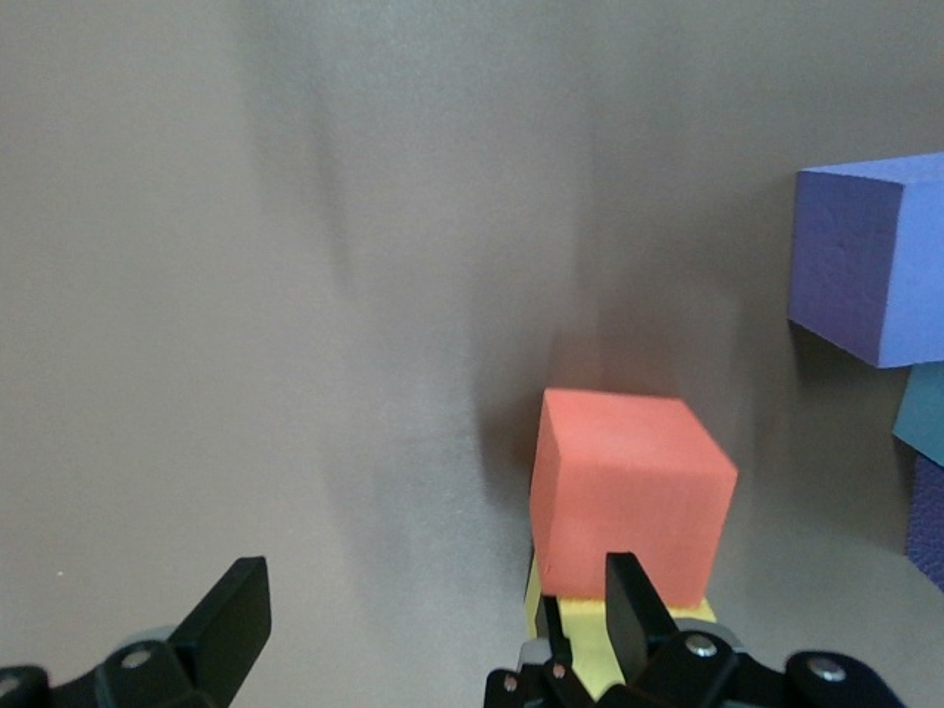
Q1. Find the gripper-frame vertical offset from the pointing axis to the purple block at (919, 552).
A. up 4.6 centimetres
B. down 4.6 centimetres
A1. B

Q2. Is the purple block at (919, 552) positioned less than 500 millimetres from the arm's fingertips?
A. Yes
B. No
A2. A

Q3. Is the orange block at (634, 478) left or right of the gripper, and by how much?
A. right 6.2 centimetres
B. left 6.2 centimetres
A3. A

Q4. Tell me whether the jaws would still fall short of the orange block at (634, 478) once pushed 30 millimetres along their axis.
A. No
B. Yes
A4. A

